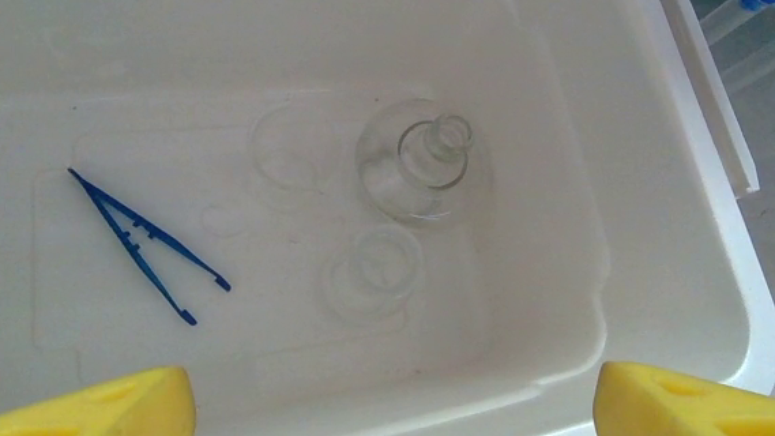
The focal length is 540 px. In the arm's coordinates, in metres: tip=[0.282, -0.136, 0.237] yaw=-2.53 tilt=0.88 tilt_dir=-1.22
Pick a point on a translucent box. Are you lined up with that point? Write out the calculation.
Translucent box: pixel (669, 202)
Going straight down, the gripper lands at: (273, 401)
Gap right in the image ~ 0.128 m
Gap up in the image ~ 0.068 m
Image right, in the arm's axes = (cos(yaw), sin(yaw)) = (cos(-2.53), sin(-2.53)) = (-0.819, -0.574)
Image up, in the arm's axes = (-sin(yaw), cos(yaw)) = (0.574, -0.819)
Move = gap right * image right + gap up * image up = 0.128 * (-0.819, -0.574) + 0.068 * (0.574, -0.819) = (-0.066, -0.129) m
New position = tip + move = (0.282, -0.136) + (-0.066, -0.129) = (0.216, -0.265) m
Length of the move = sqrt((-0.066)**2 + (-0.129)**2) = 0.145 m
Lined up (within 0.02 m)? 0.145 >= 0.02, so no
